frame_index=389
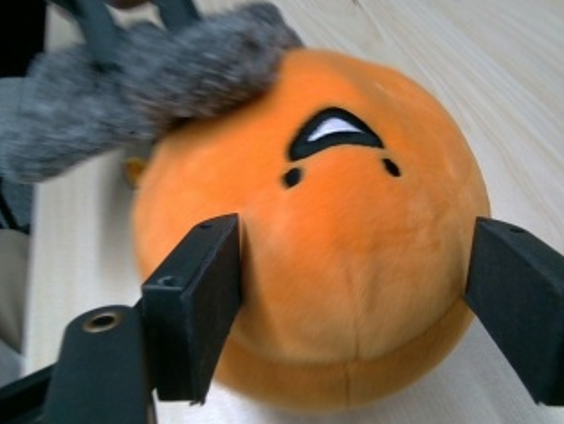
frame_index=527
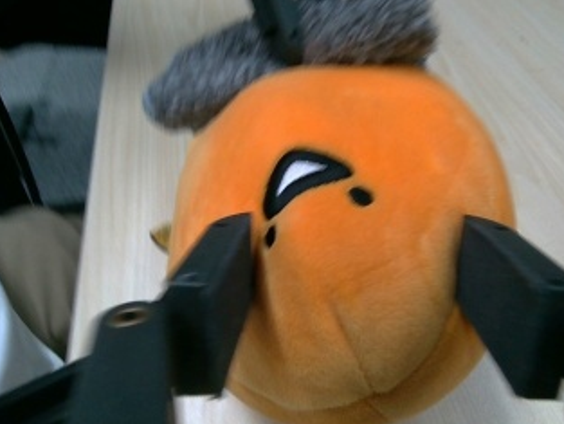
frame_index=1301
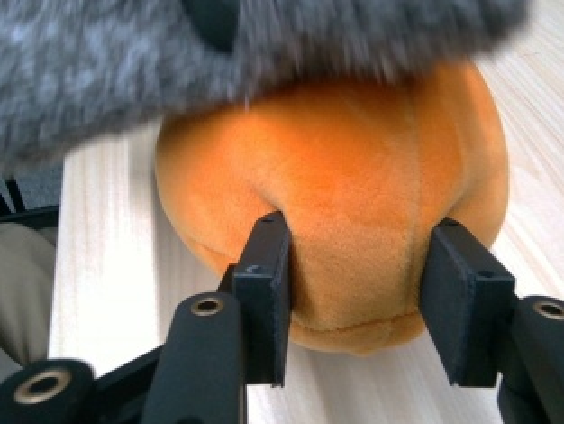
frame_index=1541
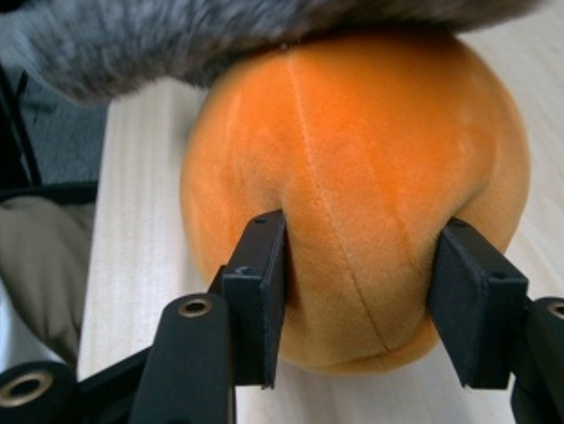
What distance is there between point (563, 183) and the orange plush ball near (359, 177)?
Around 212 mm.
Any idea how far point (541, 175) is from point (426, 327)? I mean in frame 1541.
Around 190 mm.
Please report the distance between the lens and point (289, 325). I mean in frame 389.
Around 87 mm.
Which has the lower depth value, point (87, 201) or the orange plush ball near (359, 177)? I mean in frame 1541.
The orange plush ball near (359, 177).
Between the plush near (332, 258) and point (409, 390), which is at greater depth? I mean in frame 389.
Point (409, 390).
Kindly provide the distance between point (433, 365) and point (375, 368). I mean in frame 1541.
Around 85 mm.
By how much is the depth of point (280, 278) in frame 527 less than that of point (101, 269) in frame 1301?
104 mm.
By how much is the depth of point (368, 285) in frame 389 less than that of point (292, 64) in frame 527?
67 mm.
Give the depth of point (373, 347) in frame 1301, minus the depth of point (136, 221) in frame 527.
-120 mm.
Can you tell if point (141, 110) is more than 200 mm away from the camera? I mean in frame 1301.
No.
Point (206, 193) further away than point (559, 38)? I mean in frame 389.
No.
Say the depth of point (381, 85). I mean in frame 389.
Around 125 mm.
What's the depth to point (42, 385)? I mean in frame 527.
Around 64 mm.
